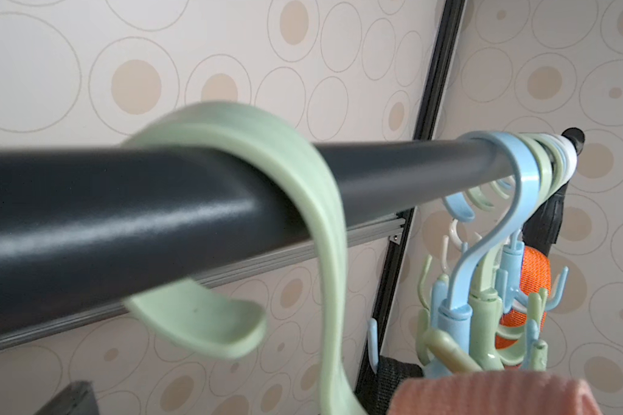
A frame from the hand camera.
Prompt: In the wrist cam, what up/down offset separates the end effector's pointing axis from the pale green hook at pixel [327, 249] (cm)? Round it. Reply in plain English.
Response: It's 4 centimetres up.

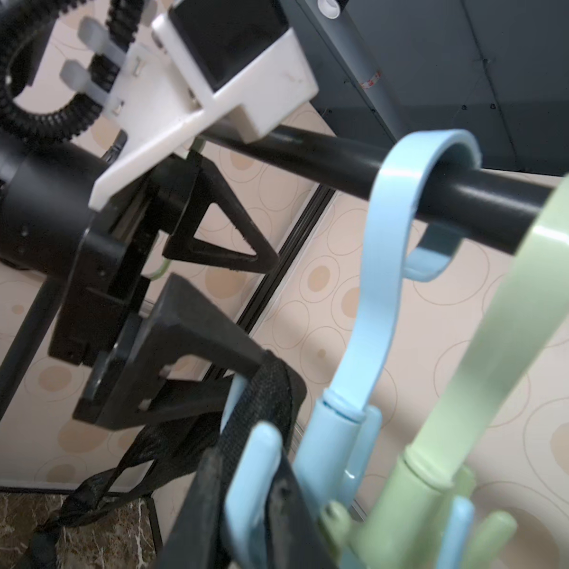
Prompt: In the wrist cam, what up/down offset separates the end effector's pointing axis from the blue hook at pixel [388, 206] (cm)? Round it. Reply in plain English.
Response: It's 7 centimetres up.

